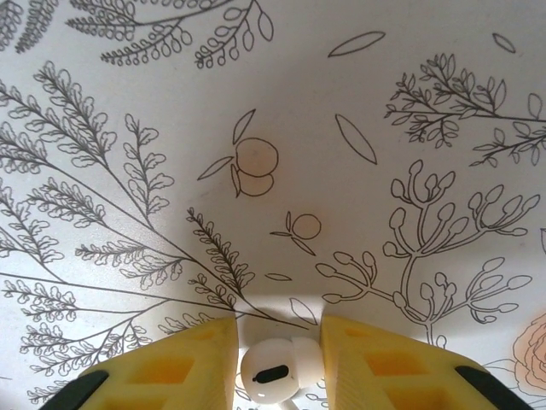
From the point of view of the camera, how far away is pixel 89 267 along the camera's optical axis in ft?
0.276

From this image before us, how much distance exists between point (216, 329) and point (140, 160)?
44 mm

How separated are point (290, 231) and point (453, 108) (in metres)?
0.044

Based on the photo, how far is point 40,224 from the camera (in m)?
0.079

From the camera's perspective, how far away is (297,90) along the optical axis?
6.7 cm

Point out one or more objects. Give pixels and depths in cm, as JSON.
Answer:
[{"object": "white earbud", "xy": [275, 371], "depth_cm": 8.6}]

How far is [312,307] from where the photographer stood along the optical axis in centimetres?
8.9

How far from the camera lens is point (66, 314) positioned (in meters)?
0.090

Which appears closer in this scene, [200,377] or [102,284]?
[200,377]

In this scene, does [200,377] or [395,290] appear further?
[395,290]

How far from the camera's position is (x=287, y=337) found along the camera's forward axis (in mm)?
93

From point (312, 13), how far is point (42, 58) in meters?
0.053

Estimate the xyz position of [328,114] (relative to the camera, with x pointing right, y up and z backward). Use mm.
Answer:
(11, 19, -69)

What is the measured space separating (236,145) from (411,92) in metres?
0.038

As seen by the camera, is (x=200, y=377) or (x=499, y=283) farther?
(x=499, y=283)

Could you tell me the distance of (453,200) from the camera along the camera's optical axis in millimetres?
77

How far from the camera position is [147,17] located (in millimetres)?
62

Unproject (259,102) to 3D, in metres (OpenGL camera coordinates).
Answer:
(-0.003, 0.021, -0.068)
